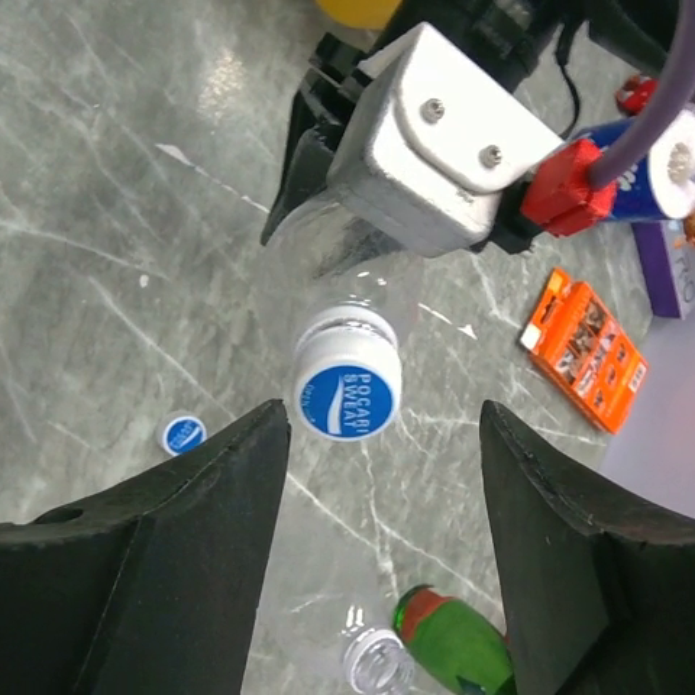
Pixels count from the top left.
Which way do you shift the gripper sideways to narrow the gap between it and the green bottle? Right.
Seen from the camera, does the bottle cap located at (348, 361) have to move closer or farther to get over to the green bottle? Farther.
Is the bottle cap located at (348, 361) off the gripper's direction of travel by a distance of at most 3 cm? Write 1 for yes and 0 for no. 1
